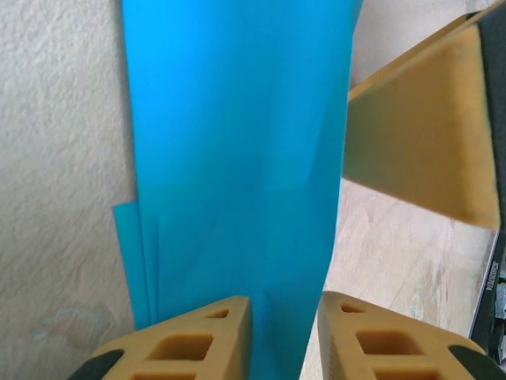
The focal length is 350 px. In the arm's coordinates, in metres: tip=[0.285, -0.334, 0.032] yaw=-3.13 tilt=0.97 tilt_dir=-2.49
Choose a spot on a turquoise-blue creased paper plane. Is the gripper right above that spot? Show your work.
Turquoise-blue creased paper plane: at (238, 56)
Going straight down, the gripper lands at: (282, 307)
Error right in the image ≈ -0.011 m
Error up in the image ≈ 0.069 m
Image right, in the arm's axes = (cos(yaw), sin(yaw)) = (cos(-3.13), sin(-3.13)) = (-1.000, -0.012)
Image up, in the arm's axes = (-sin(yaw), cos(yaw)) = (0.012, -1.000)
Move = error right × image right + error up × image up = -0.011 × (-1.000, -0.012) + 0.069 × (0.012, -1.000) = (0.012, -0.069) m
Target = tip + move = (0.285, -0.334) + (0.012, -0.069) = (0.297, -0.403) m
Length of the move = √(0.012² + (-0.069)²) = 0.070 m
Lined up (within 0.02 m)? 0.070 ≥ 0.02, so no
